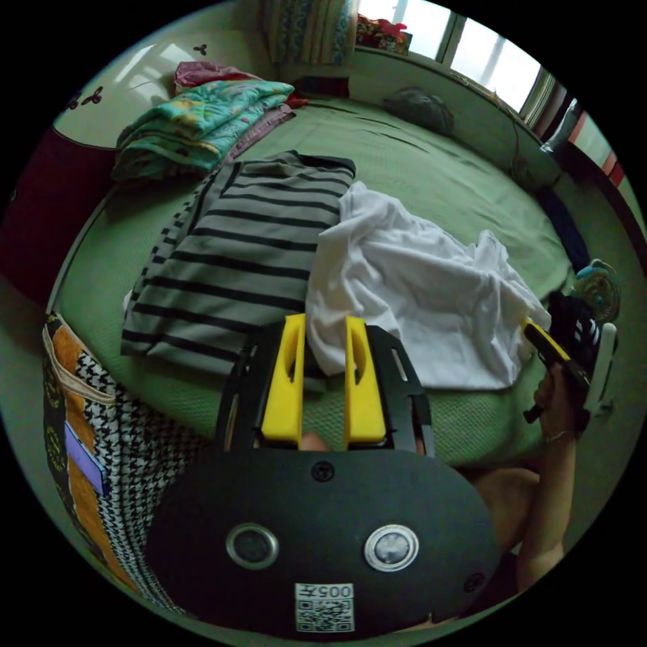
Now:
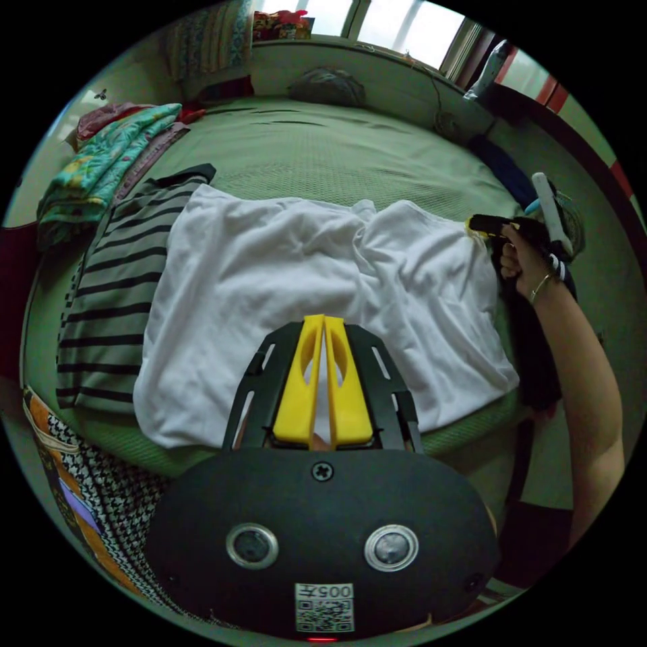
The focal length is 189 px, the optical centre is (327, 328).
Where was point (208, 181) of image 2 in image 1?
[355, 177]
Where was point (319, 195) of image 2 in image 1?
[443, 226]
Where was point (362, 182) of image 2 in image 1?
[468, 223]
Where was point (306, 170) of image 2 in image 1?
[429, 198]
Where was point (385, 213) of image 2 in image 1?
[492, 260]
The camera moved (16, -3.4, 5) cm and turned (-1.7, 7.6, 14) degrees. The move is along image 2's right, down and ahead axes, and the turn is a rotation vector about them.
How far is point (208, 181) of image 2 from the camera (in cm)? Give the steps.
In image 1: (355, 177)
Lens distortion: too large to triangulate
Depth ≈ 25.0 cm
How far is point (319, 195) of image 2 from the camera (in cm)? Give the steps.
In image 1: (443, 226)
Lens distortion: too large to triangulate
Depth ≈ 30.4 cm
